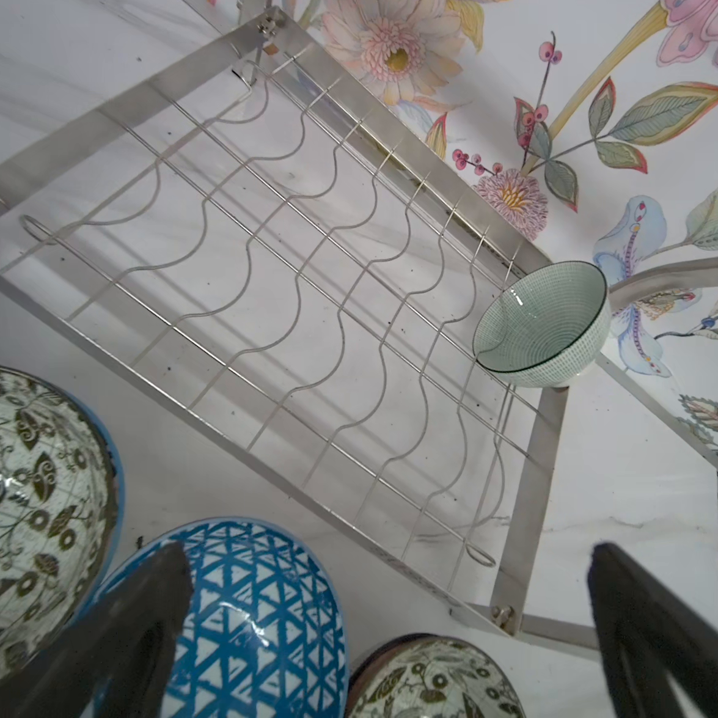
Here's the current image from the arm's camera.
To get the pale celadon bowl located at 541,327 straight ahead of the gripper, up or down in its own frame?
Down
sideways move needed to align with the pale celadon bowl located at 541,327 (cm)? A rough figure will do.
Right 14 cm
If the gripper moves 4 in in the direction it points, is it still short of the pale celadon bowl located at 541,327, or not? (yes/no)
Yes
